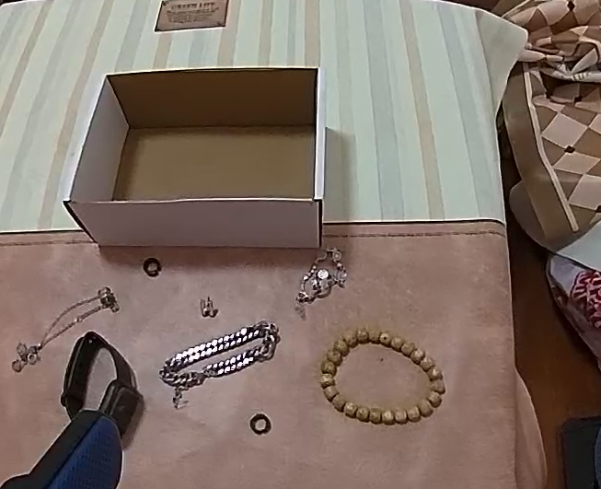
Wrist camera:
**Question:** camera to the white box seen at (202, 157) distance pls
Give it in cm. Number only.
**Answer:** 47.0

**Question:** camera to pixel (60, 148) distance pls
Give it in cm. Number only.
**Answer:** 48.5

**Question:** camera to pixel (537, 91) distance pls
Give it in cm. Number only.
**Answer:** 81.0

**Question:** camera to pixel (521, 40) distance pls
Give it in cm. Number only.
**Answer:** 59.7

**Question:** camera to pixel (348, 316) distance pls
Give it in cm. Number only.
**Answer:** 40.6

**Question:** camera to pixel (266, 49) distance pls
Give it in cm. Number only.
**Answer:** 52.9

